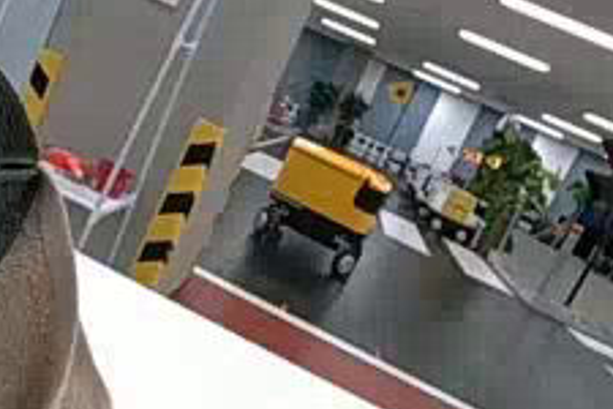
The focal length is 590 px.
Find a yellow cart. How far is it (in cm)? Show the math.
Pixel: (328, 192)
Edge pixels: (273, 184), (372, 230)
Apparent size = √((372 − 273)² + (230 − 184)²) = 109 px
Actual size ≈ 72.0 cm
Depth = focal length × actual size / apparent size = 590 × 72.0 / 109 = 389.7 cm
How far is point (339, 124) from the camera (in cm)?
677.0
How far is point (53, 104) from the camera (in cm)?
209.4
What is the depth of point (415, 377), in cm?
292.9
